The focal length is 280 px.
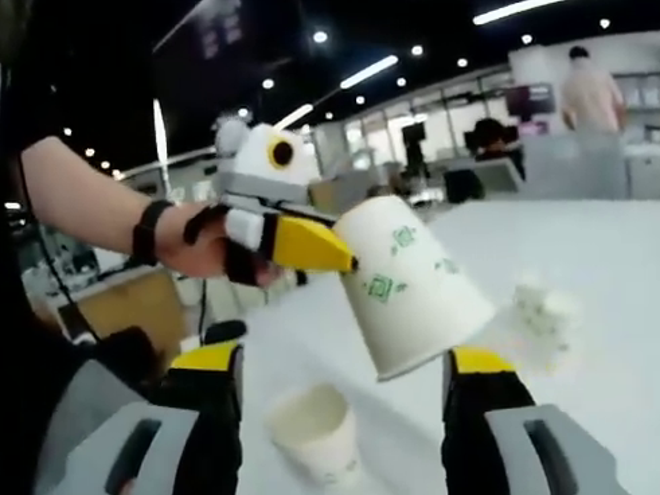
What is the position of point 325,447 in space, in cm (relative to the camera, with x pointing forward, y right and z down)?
(17.3, -0.4, 14.8)

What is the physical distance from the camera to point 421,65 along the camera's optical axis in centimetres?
432.1

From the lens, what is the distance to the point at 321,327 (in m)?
0.517

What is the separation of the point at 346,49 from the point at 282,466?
455.1cm

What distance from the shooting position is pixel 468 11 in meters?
2.474

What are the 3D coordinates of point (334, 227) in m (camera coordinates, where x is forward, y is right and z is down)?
(0.150, 0.002, -0.010)

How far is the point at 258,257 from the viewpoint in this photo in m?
0.259

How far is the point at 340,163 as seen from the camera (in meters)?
5.417

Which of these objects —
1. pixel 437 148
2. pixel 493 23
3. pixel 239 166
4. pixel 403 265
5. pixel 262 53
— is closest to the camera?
pixel 403 265

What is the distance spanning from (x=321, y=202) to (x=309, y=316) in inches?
190.72

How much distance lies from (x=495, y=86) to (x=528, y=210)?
5014 millimetres

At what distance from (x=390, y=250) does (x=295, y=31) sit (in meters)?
0.587

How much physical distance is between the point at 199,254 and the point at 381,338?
0.667 ft

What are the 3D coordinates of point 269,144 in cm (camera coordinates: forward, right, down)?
(22.5, -5.1, -8.5)

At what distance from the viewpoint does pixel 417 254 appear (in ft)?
0.418

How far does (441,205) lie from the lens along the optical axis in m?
4.514

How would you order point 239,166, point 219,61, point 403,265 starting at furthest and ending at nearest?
1. point 219,61
2. point 239,166
3. point 403,265

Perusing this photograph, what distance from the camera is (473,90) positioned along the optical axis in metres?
4.413

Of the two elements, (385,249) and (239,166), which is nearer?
(385,249)

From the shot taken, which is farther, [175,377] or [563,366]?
[563,366]

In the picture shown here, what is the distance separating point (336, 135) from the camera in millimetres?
5527

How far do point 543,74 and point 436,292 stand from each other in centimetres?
521.5

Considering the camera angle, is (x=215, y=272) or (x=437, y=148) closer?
(x=215, y=272)
